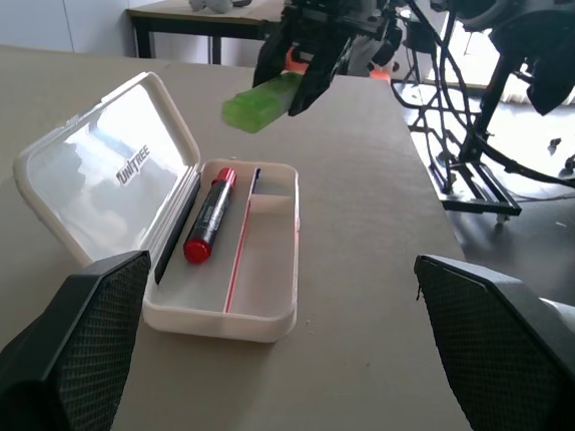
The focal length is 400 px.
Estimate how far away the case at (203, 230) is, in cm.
21.9
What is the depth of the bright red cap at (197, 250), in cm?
26.2
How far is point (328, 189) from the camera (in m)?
0.35
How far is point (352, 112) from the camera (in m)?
0.54
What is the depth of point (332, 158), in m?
0.41
